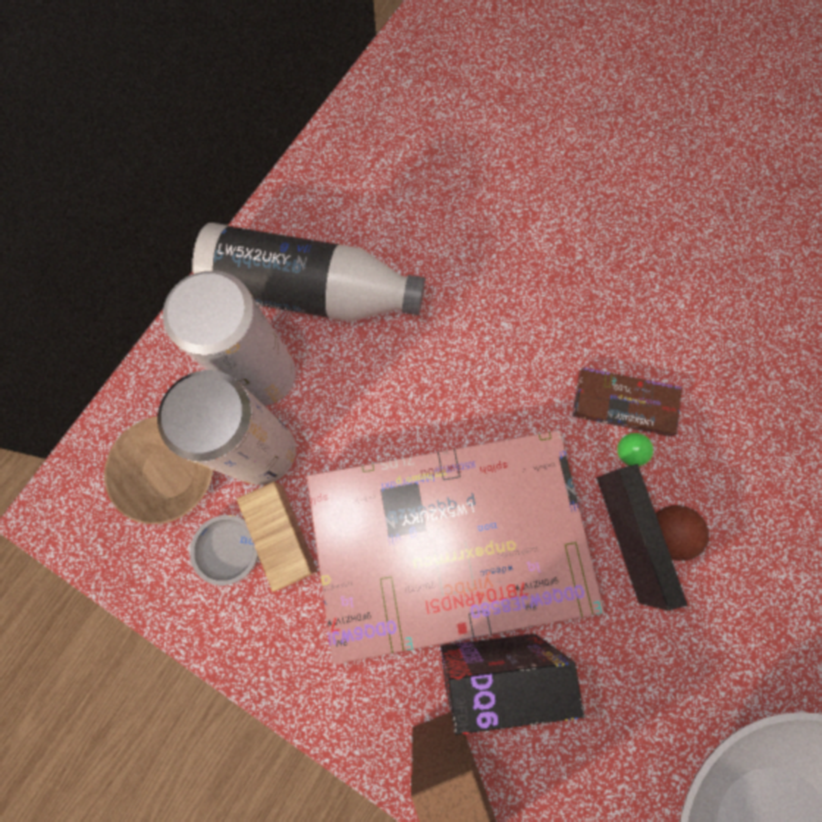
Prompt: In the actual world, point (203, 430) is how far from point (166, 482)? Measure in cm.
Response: 15.0 centimetres

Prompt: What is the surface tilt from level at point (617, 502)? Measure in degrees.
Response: 90°

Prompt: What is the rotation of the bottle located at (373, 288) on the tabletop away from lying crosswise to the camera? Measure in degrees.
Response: 11°

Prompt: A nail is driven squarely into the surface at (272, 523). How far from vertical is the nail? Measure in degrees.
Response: 0°

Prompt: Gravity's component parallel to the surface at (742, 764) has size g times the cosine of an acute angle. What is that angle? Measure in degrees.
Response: 50°

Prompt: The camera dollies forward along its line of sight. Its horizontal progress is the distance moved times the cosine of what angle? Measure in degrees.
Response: 77°

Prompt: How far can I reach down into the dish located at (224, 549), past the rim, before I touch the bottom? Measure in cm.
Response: 1.0 centimetres

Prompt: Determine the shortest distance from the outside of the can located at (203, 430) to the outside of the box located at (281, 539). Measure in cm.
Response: 0.5 centimetres

